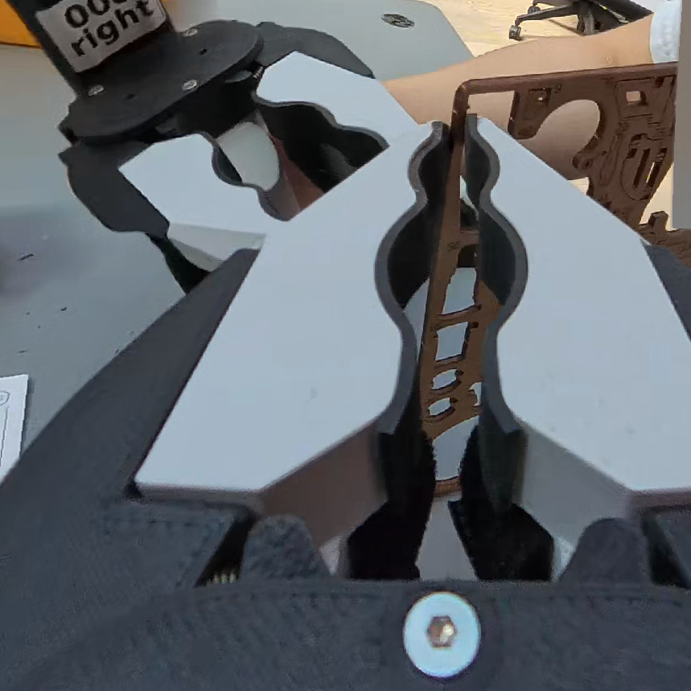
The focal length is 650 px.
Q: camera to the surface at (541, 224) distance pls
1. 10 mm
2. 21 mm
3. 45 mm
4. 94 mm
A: 4
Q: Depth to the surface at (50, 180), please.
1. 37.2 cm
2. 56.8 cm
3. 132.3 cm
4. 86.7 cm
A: 1
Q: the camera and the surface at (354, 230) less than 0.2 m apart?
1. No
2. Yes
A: 2
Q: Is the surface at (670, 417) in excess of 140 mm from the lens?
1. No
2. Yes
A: 1
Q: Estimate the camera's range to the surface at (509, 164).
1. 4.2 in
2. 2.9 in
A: 1
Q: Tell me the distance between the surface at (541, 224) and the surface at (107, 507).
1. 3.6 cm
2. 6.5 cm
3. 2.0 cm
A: 2
